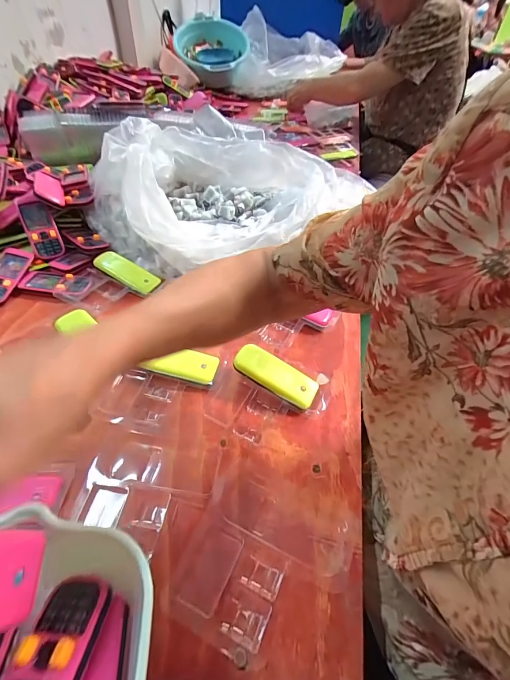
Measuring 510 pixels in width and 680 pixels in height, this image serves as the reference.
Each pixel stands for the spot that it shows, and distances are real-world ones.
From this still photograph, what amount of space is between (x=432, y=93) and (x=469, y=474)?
4.071 feet

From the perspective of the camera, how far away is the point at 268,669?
239mm

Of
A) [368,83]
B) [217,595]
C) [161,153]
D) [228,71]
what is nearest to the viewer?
[217,595]

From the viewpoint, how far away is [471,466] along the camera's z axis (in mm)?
222

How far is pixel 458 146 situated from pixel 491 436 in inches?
6.81

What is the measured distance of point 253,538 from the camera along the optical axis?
11.52 inches

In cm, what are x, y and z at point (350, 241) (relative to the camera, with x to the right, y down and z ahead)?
(7.0, -7.2, 24.0)

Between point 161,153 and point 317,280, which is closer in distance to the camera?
point 317,280

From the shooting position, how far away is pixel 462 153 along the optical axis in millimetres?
174

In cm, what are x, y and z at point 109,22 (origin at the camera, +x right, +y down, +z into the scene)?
(-49.1, -107.6, 111.3)

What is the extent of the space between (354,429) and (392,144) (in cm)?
111.8

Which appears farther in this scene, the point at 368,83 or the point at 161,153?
the point at 368,83

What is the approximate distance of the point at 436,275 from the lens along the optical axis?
0.642 feet

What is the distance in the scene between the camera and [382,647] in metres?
0.341

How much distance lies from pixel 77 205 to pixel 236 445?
0.498 metres

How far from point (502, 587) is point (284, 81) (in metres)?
1.791

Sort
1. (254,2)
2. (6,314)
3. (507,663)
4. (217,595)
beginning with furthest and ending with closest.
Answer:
1. (254,2)
2. (6,314)
3. (217,595)
4. (507,663)

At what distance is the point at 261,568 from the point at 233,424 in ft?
0.454

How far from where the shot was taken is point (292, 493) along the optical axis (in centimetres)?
32.4

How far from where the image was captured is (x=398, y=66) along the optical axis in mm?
927

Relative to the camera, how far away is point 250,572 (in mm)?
275

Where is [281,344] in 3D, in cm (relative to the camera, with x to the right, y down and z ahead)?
(3.6, 0.6, 45.4)

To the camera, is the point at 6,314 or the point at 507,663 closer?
the point at 507,663
